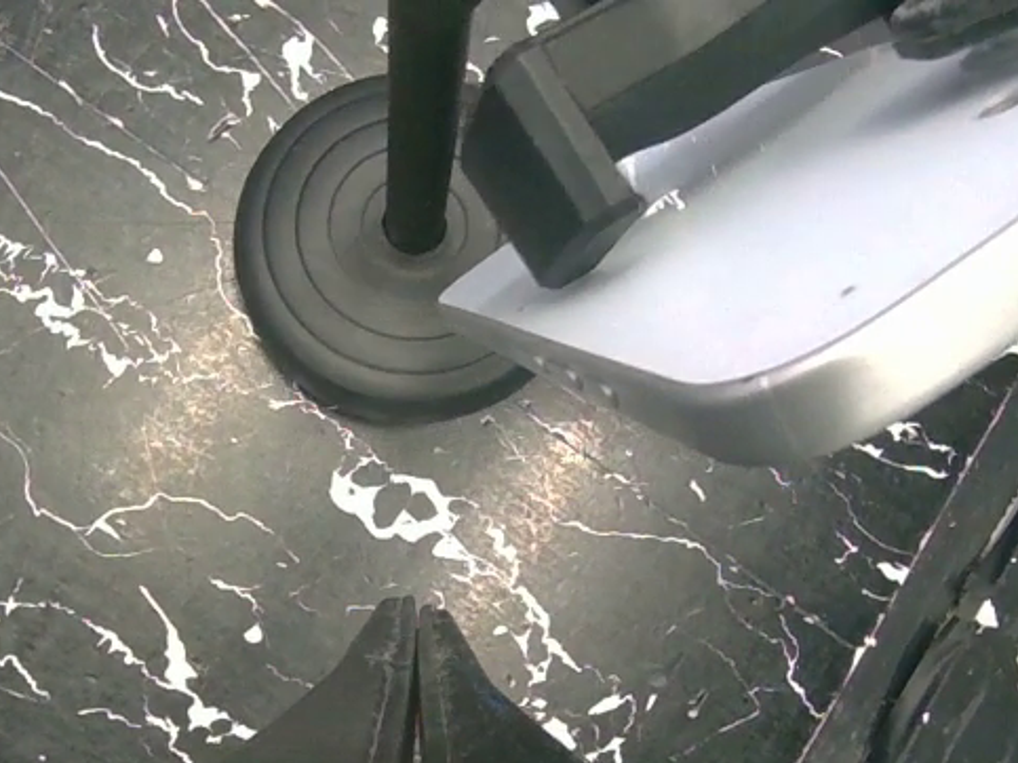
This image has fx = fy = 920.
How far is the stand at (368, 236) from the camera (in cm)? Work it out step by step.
True span ~ 10.8 cm
Edges: (346, 84), (396, 420)
Apparent span = sqrt((396 - 346)**2 + (420 - 84)**2) = 340 px
Distance = focal length * true span / apparent span = 920 * 10.8 / 340 = 29.2 cm
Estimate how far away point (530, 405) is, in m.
0.32
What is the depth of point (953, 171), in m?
0.07
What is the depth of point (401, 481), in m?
0.31
